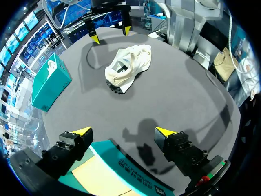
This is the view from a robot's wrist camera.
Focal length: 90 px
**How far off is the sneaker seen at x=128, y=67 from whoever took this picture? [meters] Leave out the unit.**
0.306

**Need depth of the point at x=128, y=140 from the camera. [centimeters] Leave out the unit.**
27.9

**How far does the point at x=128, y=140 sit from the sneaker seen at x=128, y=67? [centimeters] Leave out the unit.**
26.0

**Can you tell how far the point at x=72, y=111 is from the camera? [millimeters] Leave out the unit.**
357

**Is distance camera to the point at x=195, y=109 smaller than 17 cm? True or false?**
False.

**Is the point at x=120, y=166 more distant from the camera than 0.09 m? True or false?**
True.

